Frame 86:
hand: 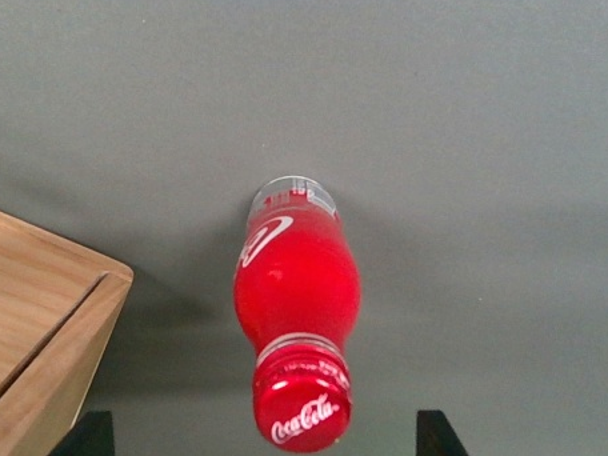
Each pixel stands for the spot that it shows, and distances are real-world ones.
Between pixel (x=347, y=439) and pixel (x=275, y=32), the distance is 27.6 centimetres.
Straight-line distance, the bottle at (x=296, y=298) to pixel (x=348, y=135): 14.2 centimetres.
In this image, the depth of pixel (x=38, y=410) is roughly 17.9 centimetres.
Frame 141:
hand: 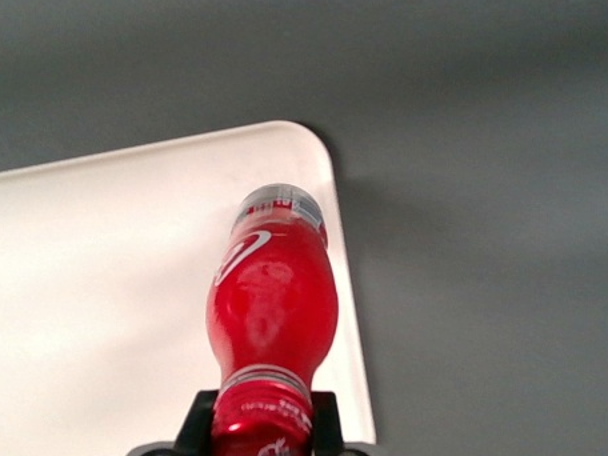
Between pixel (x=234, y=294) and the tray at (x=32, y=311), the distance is 27.2 centimetres.
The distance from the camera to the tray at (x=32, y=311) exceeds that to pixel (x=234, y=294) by 20.0 centimetres.
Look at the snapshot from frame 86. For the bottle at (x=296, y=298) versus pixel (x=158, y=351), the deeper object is pixel (x=158, y=351).
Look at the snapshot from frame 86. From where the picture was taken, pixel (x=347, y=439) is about 36.6 centimetres away.
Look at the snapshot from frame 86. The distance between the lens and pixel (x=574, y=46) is 28.8 centimetres.
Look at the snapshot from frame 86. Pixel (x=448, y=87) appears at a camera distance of 29.1 centimetres.
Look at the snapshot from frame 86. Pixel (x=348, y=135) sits 29.6 centimetres from the camera.
